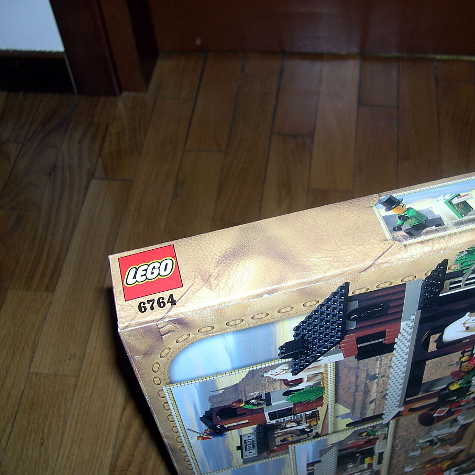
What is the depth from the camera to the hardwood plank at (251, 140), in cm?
103.6
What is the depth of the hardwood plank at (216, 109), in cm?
108.2
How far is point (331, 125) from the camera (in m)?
1.049
